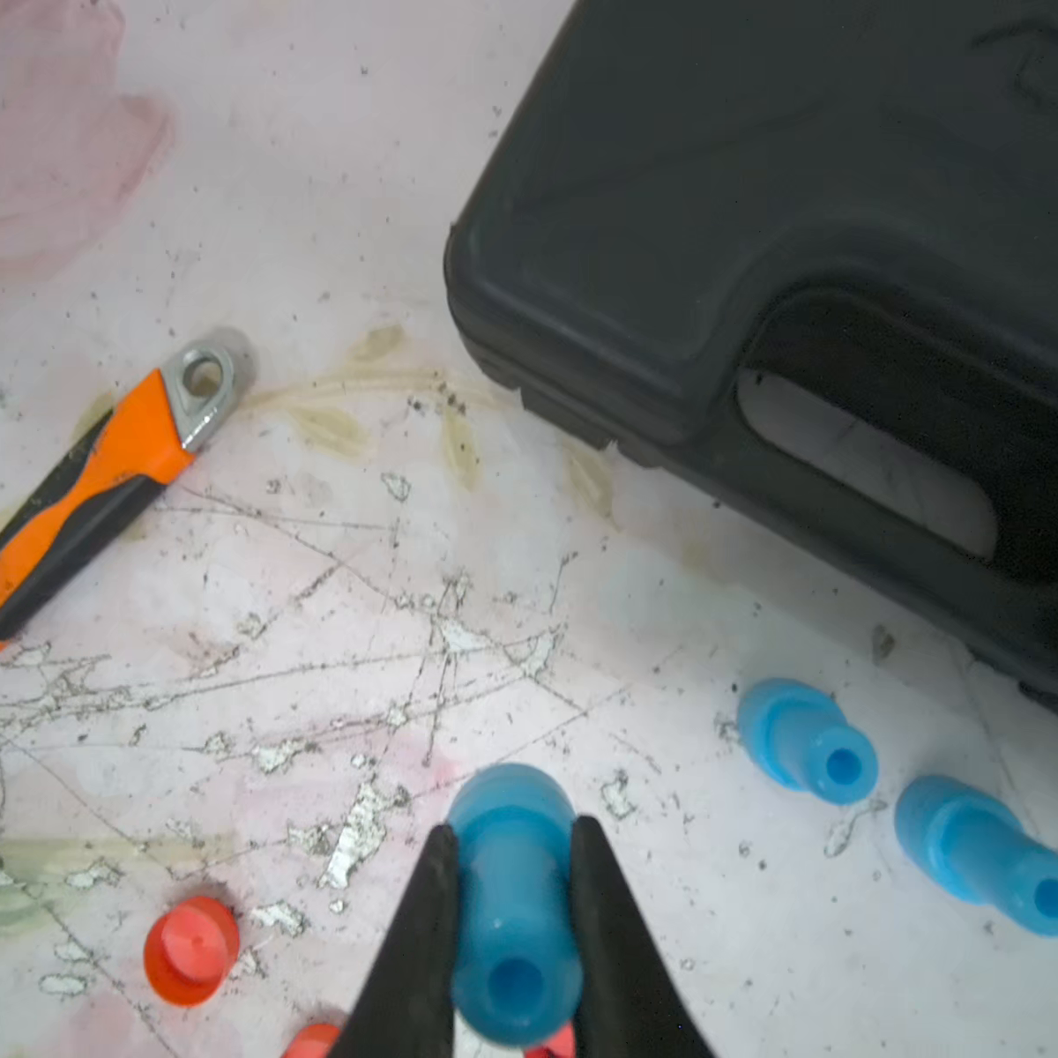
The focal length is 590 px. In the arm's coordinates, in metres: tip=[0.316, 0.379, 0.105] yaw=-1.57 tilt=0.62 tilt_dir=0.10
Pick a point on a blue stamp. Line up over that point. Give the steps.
Blue stamp: pixel (513, 915)
Spot straight below the gripper: (508, 854)
Error right in the image ≈ 0.001 m
Error up in the image ≈ -0.001 m
Image right, in the arm's axes = (cos(yaw), sin(yaw)) = (cos(-1.57), sin(-1.57)) = (0.001, -1.000)
Image up, in the arm's axes = (-sin(yaw), cos(yaw)) = (1.000, 0.001)
Move = error right × image right + error up × image up = 0.001 × (0.001, -1.000) + (-0.001) × (1.000, 0.001) = (-0.001, -0.001) m
Goal = tip + move = (0.316, 0.379) + (-0.001, -0.001) = (0.315, 0.378) m
Distance to move = √((-0.001)² + (-0.001)²) = 0.001 m
Lined up before moving (within 0.02 m)? 0.001 < 0.02, so yes
